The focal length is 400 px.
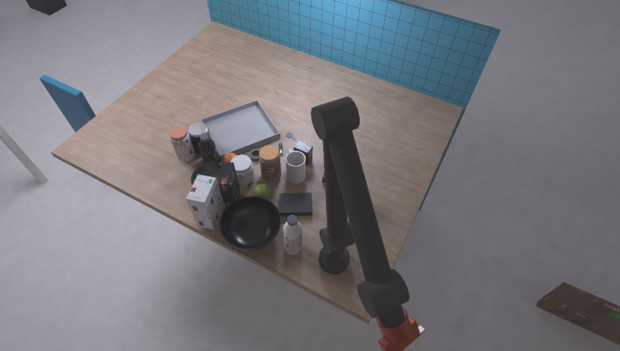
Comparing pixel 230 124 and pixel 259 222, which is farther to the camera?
pixel 230 124

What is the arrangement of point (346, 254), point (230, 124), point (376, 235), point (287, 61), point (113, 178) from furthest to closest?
point (287, 61)
point (230, 124)
point (113, 178)
point (346, 254)
point (376, 235)

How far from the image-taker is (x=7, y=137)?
2.125 meters

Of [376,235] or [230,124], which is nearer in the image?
[376,235]

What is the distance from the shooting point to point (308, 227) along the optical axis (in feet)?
4.397

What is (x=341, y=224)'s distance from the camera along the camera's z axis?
1.057m

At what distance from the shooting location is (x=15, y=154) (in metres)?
2.241

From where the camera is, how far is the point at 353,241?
3.688ft

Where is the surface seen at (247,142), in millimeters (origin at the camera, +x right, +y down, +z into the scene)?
(-247, -132, 1564)

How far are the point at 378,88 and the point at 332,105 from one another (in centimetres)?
101.2

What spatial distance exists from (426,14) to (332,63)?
515 millimetres

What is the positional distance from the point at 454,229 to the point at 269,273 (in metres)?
1.093

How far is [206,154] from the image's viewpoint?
4.688 feet

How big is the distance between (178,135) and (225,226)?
377 mm

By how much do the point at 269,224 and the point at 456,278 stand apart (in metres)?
1.268

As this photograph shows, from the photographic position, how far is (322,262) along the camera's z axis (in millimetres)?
1227

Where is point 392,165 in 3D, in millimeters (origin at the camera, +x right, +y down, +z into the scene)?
(317, -38, 1507)

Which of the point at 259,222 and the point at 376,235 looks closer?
the point at 376,235

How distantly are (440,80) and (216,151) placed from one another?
0.971 m

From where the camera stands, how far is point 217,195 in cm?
129.5

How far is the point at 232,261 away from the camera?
2.156 m

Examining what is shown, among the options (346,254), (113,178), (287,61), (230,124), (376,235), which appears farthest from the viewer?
(287,61)

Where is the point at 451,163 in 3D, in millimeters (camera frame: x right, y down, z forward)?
(928, -79, 2591)
